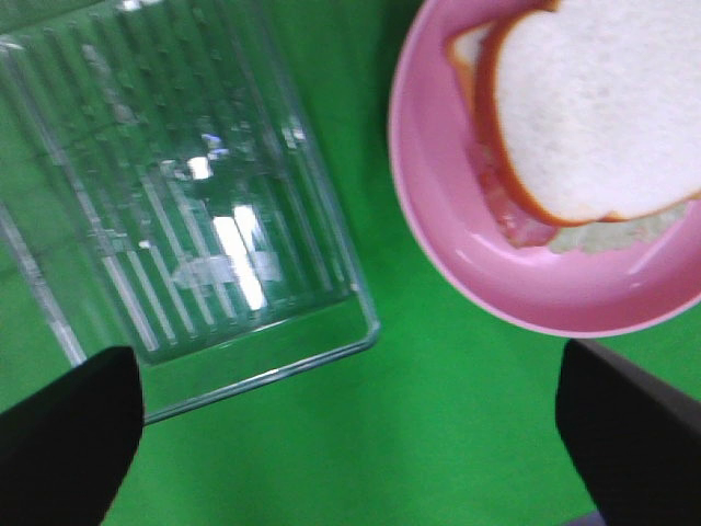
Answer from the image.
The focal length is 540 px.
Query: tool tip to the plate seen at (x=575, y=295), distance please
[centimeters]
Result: 21.5
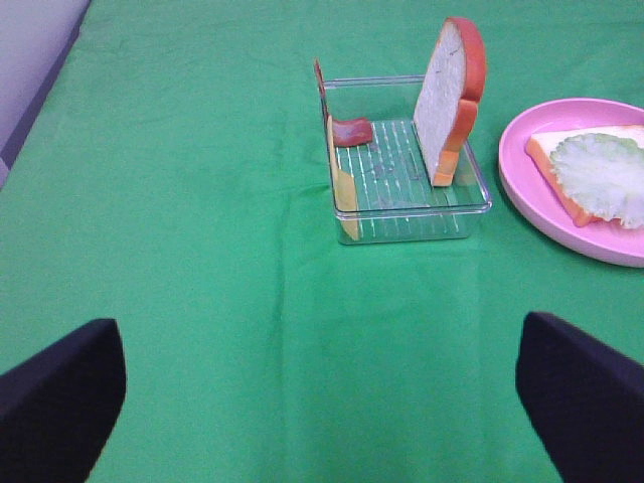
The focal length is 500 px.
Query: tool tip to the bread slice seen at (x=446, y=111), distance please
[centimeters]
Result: 36.6
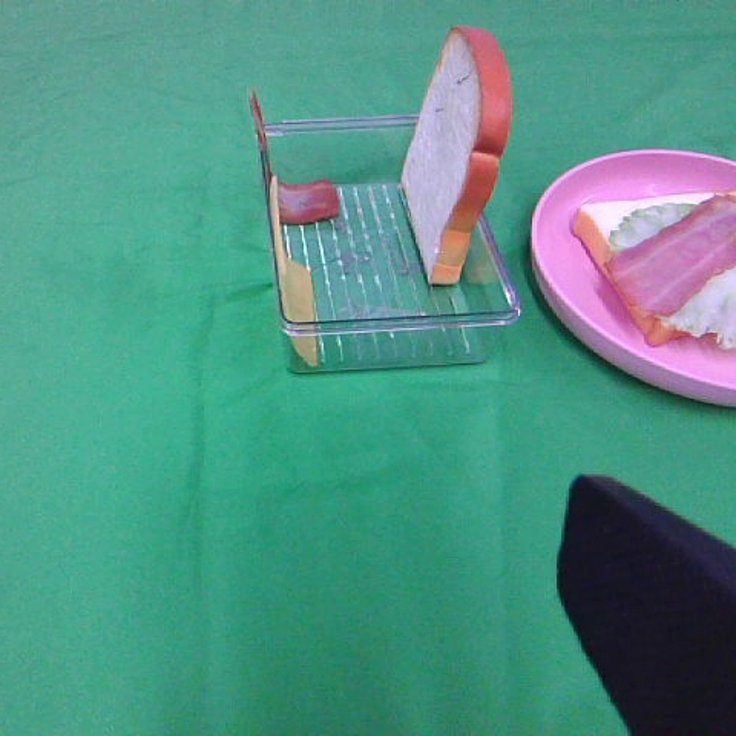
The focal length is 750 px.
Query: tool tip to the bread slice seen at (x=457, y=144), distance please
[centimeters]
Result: 36.3
